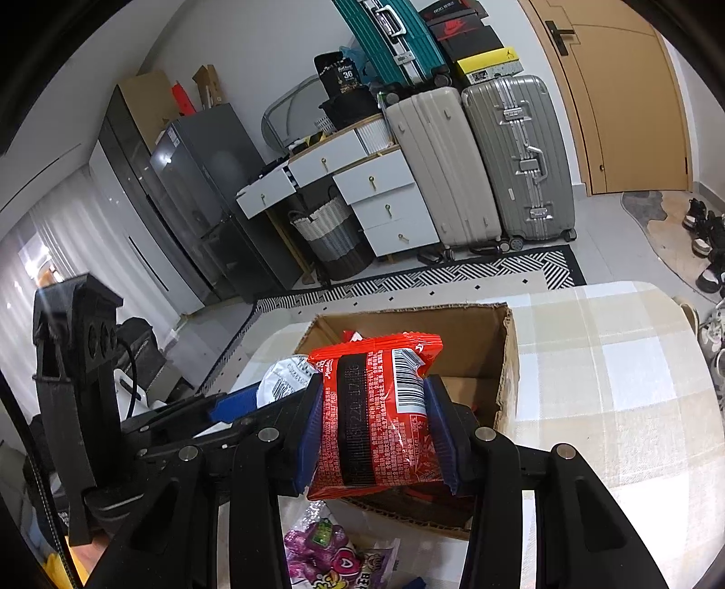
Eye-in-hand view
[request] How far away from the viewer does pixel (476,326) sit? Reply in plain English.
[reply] From where the picture was taken, pixel (476,326) is about 23.2 centimeters away.
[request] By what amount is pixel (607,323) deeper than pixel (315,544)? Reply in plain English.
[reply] The depth of pixel (607,323) minus the depth of pixel (315,544) comes out to 8.5 centimeters.
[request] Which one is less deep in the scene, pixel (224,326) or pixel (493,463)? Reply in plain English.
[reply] Weighing pixel (224,326) against pixel (493,463) for camera distance, the nearer is pixel (493,463).
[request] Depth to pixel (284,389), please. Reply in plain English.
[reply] The depth of pixel (284,389) is 14.0 centimeters.
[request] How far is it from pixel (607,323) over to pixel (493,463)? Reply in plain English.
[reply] The vector from pixel (607,323) to pixel (493,463) has a length of 31.9 centimeters.
